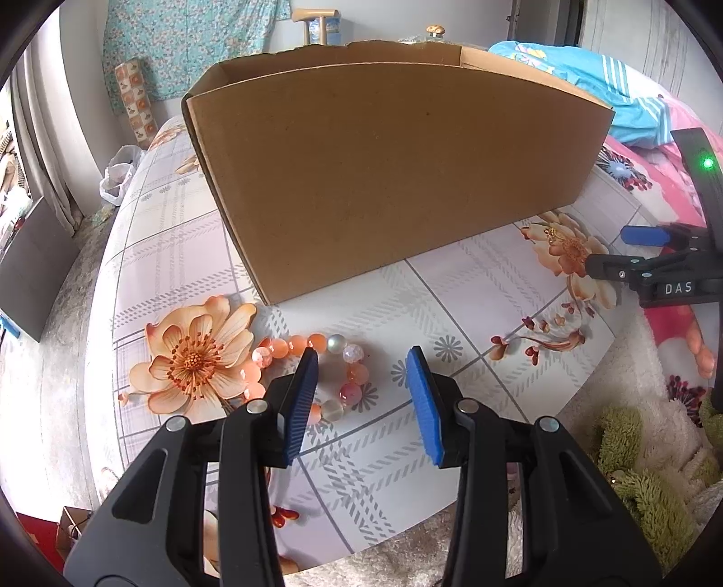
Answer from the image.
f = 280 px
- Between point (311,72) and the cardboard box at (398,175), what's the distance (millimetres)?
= 60
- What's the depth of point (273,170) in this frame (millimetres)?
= 88
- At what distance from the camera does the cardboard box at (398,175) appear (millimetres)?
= 112
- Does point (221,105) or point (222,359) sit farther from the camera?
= point (222,359)
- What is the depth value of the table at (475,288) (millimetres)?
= 155
